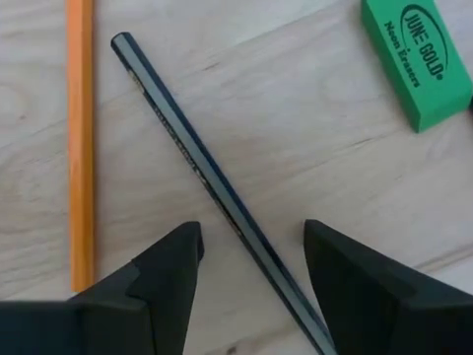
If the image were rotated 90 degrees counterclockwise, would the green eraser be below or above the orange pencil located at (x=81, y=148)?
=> Above
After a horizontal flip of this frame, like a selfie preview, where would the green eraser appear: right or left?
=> Left
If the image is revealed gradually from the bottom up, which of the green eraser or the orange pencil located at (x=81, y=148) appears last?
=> The green eraser
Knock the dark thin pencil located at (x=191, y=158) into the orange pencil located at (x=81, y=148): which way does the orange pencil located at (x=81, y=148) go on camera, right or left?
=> Left
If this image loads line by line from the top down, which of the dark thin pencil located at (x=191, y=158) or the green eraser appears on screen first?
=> The green eraser
